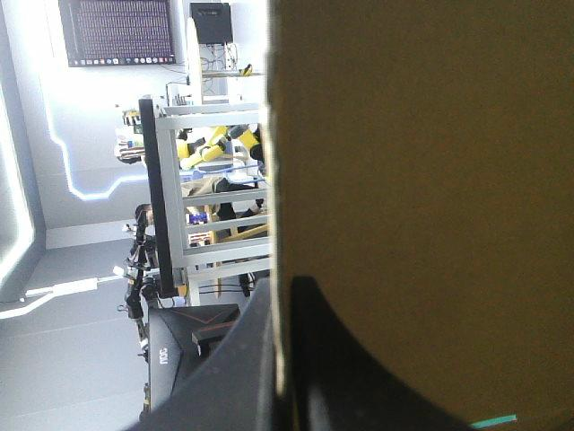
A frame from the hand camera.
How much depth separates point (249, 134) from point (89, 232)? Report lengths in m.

1.26 meters

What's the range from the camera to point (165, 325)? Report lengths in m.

1.41 meters

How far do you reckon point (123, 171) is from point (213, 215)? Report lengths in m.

2.08 meters

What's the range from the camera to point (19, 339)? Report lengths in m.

3.36 meters

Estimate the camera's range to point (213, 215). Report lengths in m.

3.04 meters

